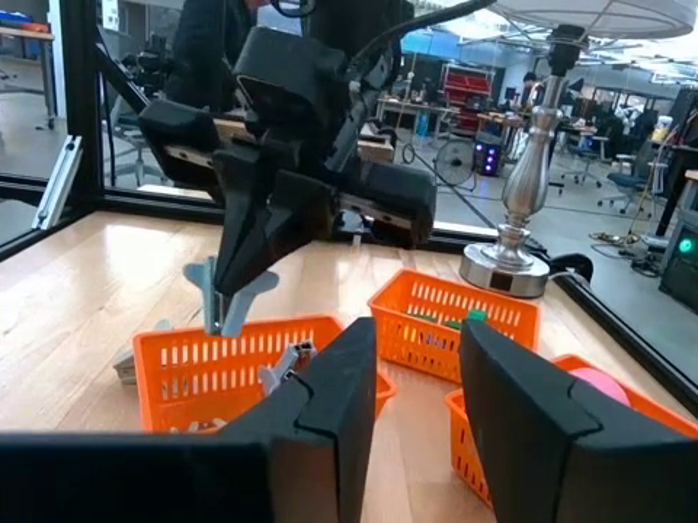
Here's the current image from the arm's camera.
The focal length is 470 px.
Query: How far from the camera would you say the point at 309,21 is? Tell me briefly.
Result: Looks like 0.266 m.
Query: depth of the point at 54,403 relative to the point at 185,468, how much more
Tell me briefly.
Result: About 0.306 m.
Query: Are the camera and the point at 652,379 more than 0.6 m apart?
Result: No
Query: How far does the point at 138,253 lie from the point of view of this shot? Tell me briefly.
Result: About 0.602 m.
